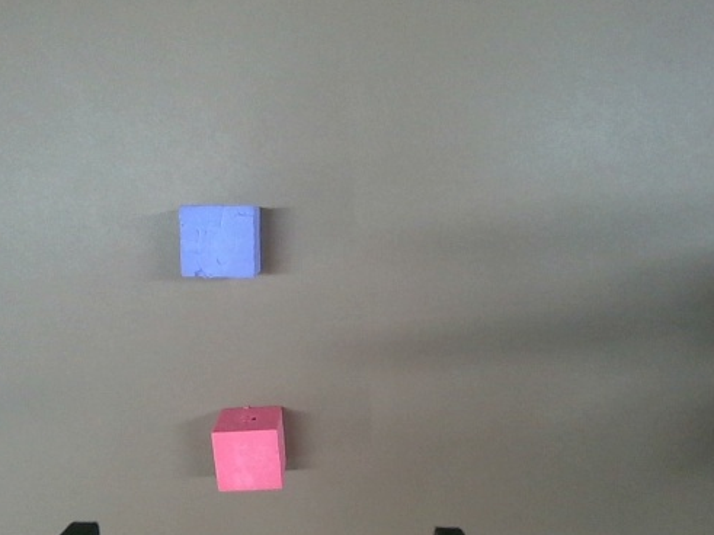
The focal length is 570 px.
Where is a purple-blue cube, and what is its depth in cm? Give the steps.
Position in the image: (218, 231)
Opposite edges: (181, 241), (259, 241)
Span in the image = 259 - 181 = 78 px
Actual span: about 6.5 cm
Depth = focal length * actual span / span in the image = 570 * 6.5 / 78 = 47.5 cm
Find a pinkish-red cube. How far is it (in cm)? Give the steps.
Position in the image: (247, 438)
Opposite edges: (248, 407), (248, 489)
Span in the image = 489 - 407 = 82 px
Actual span: about 7.8 cm
Depth = focal length * actual span / span in the image = 570 * 7.8 / 82 = 54.2 cm
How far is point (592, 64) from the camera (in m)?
0.479
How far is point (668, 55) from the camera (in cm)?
47.6
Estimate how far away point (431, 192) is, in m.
0.507
